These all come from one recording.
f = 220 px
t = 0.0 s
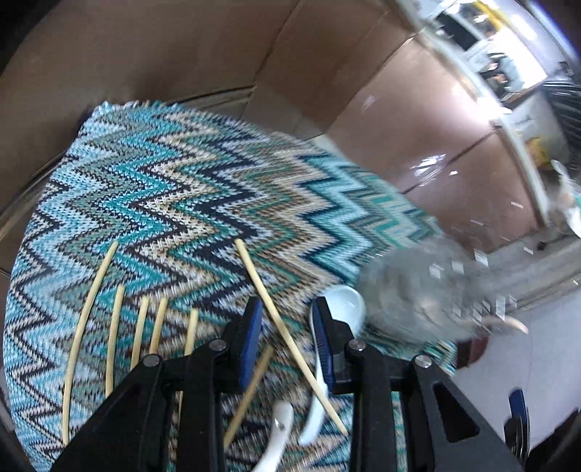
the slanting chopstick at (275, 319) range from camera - 16.8cm.
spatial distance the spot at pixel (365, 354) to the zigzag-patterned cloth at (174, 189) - 18.2cm.
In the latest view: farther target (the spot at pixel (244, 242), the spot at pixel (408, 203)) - The spot at pixel (408, 203).
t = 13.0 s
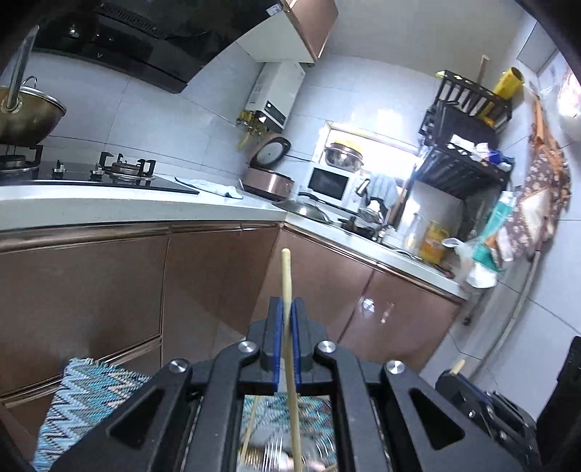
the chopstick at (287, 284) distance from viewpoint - 13.0cm.
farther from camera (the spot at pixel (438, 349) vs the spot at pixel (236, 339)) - The spot at pixel (236, 339).
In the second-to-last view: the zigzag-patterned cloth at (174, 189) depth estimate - 17.0cm.
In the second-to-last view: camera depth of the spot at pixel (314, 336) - 17.9cm.
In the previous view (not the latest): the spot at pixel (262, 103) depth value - 42.5cm.
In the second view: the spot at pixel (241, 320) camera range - 101.4cm.
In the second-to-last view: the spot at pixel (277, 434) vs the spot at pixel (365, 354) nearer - The spot at pixel (365, 354).
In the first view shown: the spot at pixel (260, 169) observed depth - 21.4cm.
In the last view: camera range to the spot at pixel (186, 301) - 59.2cm.
